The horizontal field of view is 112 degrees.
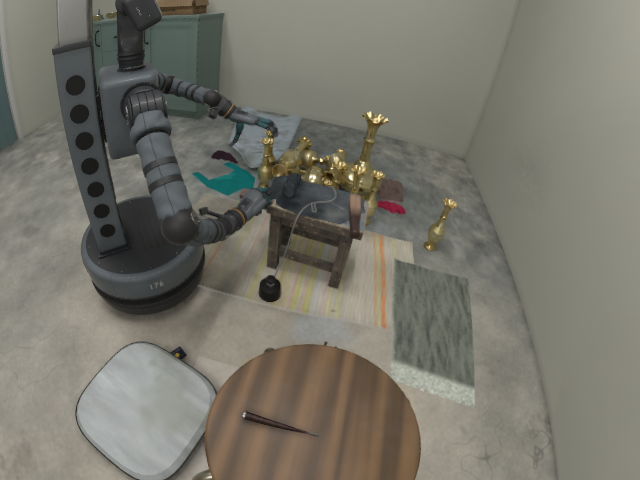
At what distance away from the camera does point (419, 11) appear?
1833 mm

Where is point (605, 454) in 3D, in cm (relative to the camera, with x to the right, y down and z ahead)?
(86.3, 64.9, 55.8)

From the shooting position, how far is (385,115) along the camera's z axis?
2402 mm

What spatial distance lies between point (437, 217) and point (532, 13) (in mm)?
1539

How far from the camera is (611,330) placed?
28.85 inches

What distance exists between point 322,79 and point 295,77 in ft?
0.697

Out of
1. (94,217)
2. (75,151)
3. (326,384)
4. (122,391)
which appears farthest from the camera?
(94,217)

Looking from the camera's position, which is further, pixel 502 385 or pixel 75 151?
pixel 502 385

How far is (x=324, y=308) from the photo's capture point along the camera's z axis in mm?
1155

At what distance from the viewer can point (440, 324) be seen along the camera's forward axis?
1176 millimetres

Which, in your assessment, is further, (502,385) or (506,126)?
(506,126)

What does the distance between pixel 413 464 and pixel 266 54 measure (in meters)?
2.599

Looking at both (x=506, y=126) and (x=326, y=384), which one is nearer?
(x=326, y=384)

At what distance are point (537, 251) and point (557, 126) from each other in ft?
2.045

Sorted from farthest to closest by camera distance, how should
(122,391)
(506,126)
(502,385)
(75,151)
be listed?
(506,126) > (502,385) > (122,391) > (75,151)

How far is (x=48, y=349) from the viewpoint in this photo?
2.608ft

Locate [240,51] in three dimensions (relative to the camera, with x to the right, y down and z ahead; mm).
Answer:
(-625, -1482, 2222)

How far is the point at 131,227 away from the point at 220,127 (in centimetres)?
141.6

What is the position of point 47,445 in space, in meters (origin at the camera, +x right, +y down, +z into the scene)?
(-0.790, 0.596, 0.574)

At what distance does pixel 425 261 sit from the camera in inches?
56.77

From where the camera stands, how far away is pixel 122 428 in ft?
2.127

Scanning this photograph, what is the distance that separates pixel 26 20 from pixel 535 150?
11.903ft

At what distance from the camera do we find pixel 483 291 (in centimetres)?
135.1
